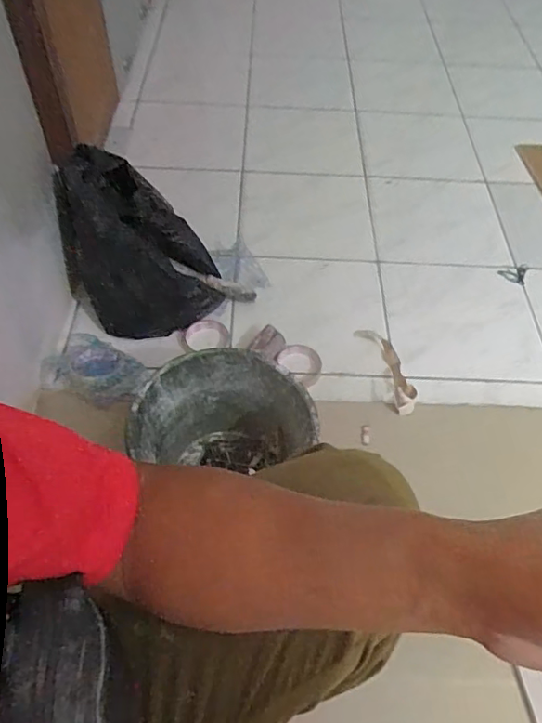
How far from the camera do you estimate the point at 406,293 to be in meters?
1.155

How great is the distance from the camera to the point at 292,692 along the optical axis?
0.385 meters

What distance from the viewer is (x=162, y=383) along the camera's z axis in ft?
2.583

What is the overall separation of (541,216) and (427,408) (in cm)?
69.7

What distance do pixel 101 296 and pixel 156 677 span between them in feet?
2.546

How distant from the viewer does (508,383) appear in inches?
40.57

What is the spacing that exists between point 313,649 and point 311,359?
696 millimetres

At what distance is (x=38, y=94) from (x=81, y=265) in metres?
0.283

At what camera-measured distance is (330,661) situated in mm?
371

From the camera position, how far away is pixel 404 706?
70.3 cm

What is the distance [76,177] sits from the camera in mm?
948

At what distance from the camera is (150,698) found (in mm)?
398

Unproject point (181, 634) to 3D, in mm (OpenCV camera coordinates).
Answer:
(-63, 191, 394)

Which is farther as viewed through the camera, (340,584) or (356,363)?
(356,363)

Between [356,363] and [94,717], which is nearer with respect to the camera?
[94,717]

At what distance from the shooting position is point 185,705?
399 mm

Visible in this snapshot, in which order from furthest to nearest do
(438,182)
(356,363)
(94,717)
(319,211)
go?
(438,182)
(319,211)
(356,363)
(94,717)

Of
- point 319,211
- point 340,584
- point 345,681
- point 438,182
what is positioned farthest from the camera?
point 438,182

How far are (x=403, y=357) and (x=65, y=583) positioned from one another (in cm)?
82.1

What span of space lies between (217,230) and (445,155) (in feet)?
2.119

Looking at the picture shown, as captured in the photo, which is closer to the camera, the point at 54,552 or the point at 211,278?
the point at 54,552

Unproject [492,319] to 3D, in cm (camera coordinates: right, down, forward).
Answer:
(44.1, -8.4, 111.8)

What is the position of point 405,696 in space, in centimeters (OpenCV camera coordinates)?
(16.9, 42.1, 70.7)
